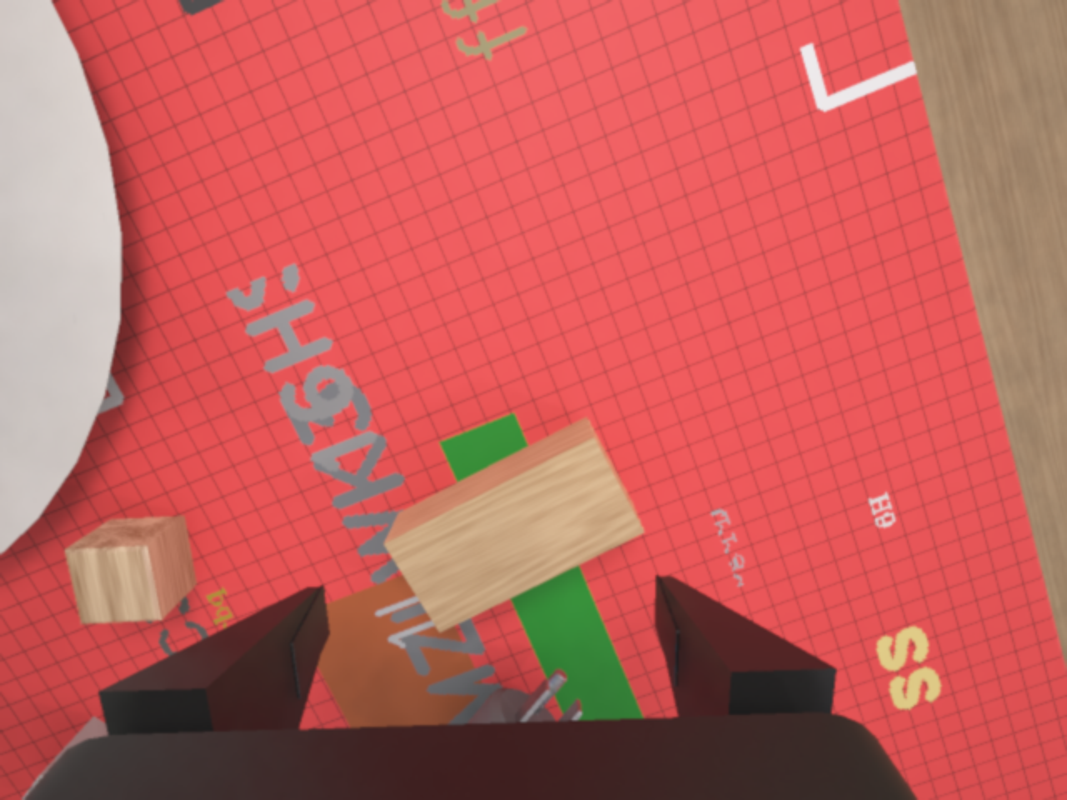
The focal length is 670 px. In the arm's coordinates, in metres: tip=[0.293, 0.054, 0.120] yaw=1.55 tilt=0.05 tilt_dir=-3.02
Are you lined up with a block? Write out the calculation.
Block: pixel (512, 525)
Going straight down, the gripper lands at: (498, 535)
Offset right in the picture ≈ 0.005 m
Offset up in the picture ≈ 0.003 m
Picture right, in the arm's axes = (cos(yaw), sin(yaw)) = (cos(1.55), sin(1.55)) = (0.021, 1.000)
Picture up, in the arm's axes = (-sin(yaw), cos(yaw)) = (-1.000, 0.021)
Move = offset right · picture right + offset up · picture up = 0.005 · (0.021, 1.000) + 0.003 · (-1.000, 0.021) = (-0.003, 0.005) m
Goal = tip + move = (0.293, 0.054) + (-0.003, 0.005) = (0.290, 0.059) m
Length of the move = √((-0.003)² + 0.005²) = 0.006 m
Lined up (within 0.02 m)? 0.006 < 0.02, so yes
